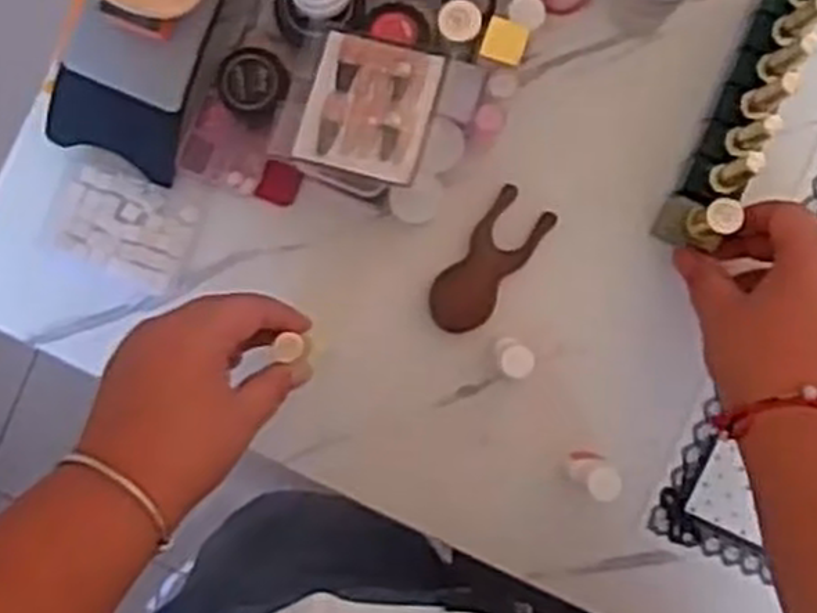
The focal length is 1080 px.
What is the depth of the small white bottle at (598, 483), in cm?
60.7
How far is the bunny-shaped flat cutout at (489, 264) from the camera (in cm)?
63.7
